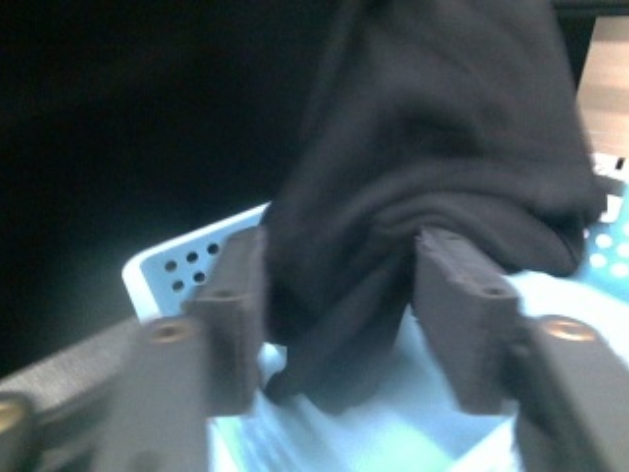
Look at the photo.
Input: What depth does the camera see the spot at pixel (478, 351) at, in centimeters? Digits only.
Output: 7.4
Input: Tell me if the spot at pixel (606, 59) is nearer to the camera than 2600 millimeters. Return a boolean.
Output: True
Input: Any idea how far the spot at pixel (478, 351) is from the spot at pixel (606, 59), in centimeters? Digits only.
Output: 163.1
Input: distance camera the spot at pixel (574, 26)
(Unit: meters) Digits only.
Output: 0.986
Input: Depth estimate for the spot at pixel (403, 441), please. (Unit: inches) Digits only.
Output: 9.0
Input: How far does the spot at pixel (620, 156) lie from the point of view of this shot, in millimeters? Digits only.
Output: 1415
